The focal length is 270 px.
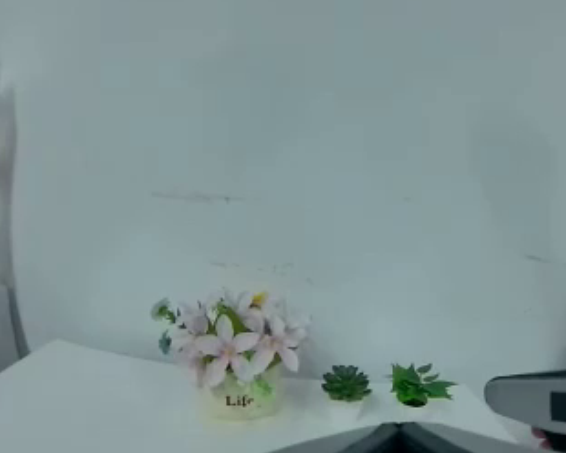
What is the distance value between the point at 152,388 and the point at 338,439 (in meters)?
0.47

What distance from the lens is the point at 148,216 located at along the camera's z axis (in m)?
0.57

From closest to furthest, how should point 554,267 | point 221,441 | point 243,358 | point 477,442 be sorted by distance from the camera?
1. point 477,442
2. point 243,358
3. point 221,441
4. point 554,267

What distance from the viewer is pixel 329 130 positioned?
0.52 m

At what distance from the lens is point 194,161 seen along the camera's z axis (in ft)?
1.82

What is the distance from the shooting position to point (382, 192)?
0.51m

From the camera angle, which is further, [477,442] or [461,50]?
[461,50]

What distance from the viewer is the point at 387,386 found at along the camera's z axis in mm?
438

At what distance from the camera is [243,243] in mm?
543

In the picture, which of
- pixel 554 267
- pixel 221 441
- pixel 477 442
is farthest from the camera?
pixel 554 267

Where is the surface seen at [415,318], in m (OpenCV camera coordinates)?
(0.263, 0.186, 0.496)

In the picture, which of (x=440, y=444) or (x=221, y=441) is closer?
(x=440, y=444)

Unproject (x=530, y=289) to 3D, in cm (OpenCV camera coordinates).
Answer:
(56.4, 12.6, 45.4)

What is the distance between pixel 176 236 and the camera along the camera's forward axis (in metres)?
0.56

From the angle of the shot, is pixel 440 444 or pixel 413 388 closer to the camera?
pixel 440 444

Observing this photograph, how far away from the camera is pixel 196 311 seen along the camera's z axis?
0.37 meters

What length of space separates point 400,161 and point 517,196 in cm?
28.4

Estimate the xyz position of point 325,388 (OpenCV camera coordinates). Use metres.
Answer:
(0.049, 0.232, 0.357)

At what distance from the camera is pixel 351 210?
515mm

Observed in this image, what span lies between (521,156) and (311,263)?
521 mm

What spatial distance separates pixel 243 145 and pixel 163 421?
0.47 m

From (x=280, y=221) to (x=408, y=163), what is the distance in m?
0.27

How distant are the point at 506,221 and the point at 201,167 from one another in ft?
2.07
